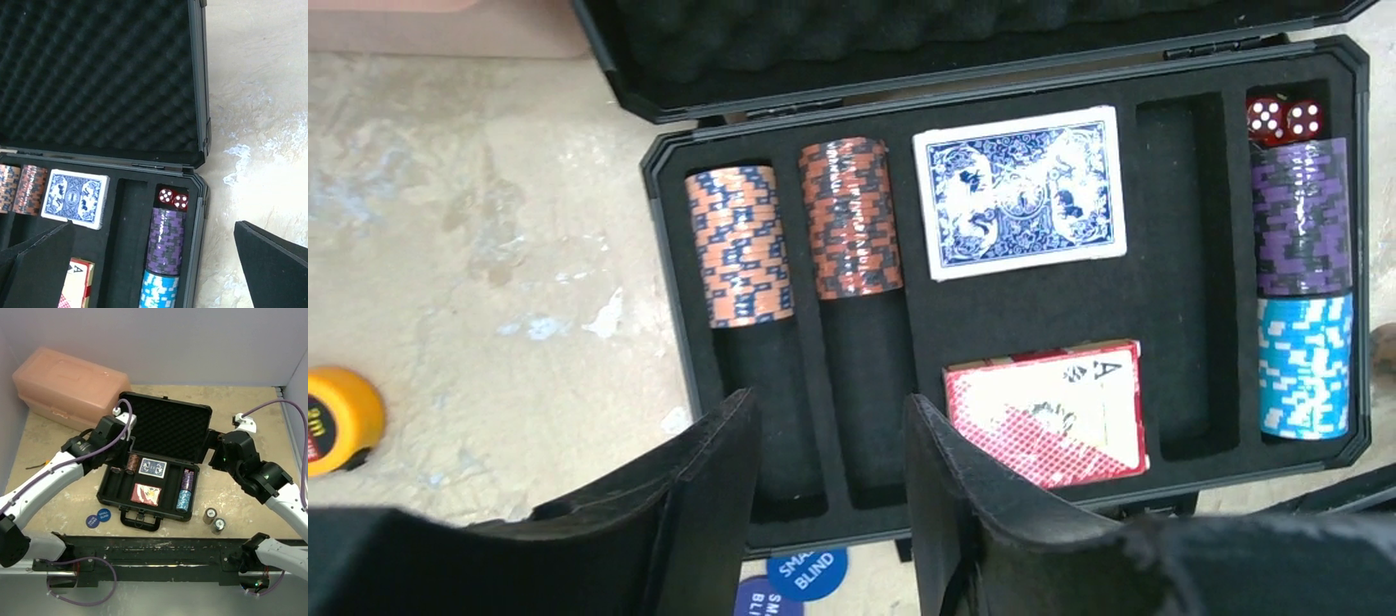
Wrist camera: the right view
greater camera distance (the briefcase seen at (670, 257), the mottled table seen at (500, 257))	The mottled table
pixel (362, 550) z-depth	1.3 inches
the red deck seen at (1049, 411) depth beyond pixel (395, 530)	8.8 inches
